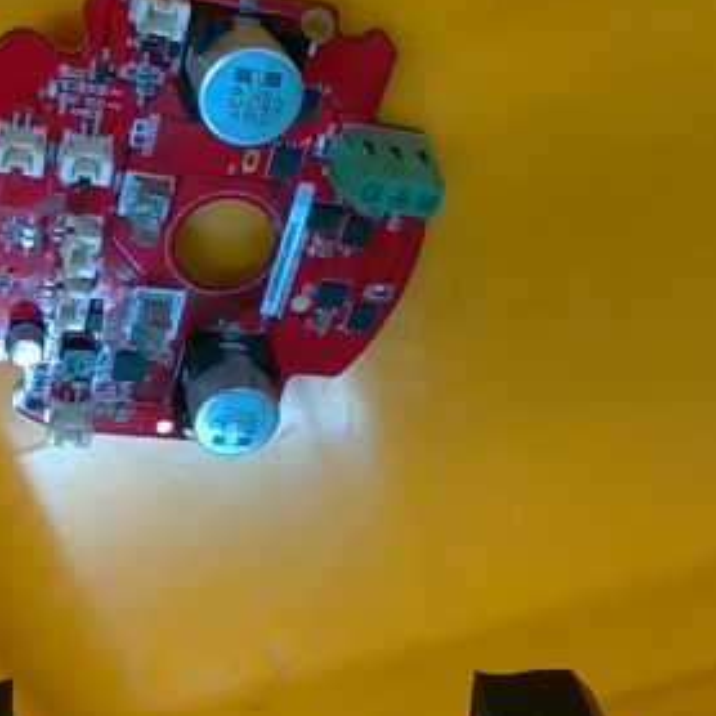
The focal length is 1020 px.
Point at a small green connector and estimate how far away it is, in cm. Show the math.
Pixel: (369, 168)
Opposite edges: (328, 163), (442, 182)
Size in pixels = √((442 - 328)² + (182 - 163)²) = 116 px
Real size ≈ 2.0 cm
Distance = focal length · real size / size in pixels = 1020 · 2.0 / 116 = 17.6 cm
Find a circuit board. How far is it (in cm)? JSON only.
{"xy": [50, 215], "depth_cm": 16.9}
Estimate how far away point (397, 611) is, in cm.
23.9
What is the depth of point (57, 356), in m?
0.183
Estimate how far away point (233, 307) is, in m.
0.186
